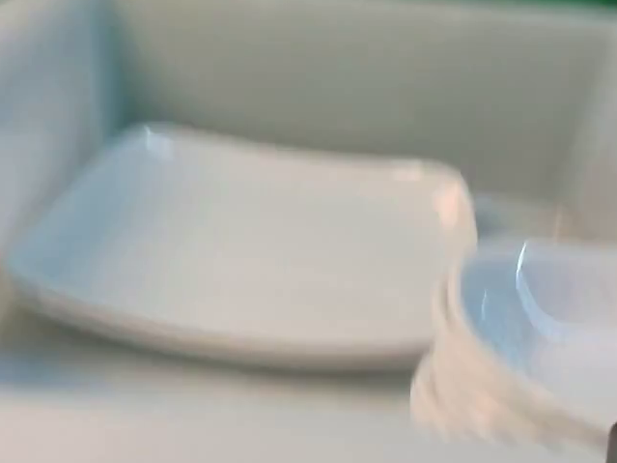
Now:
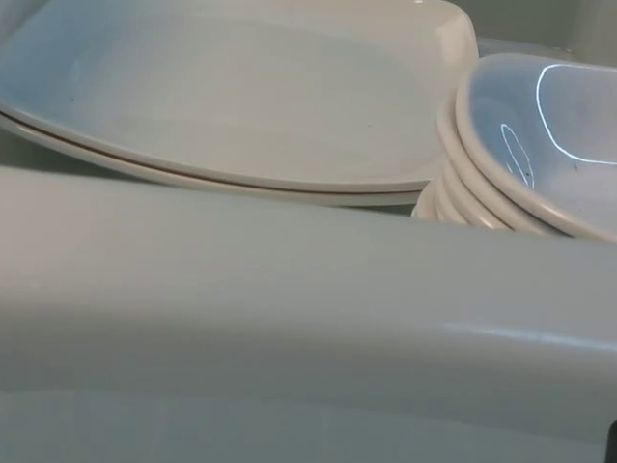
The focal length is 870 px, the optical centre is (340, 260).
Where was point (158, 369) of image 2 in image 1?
out of view
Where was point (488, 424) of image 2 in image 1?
out of view
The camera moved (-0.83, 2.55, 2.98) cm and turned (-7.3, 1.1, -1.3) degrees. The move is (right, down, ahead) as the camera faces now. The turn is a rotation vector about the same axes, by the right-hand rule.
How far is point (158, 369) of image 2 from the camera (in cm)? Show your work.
In image 1: out of view, so can't triangulate
Depth ≈ 13.3 cm
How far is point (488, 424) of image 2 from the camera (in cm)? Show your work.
In image 1: out of view, so can't triangulate
Depth ≈ 13.8 cm
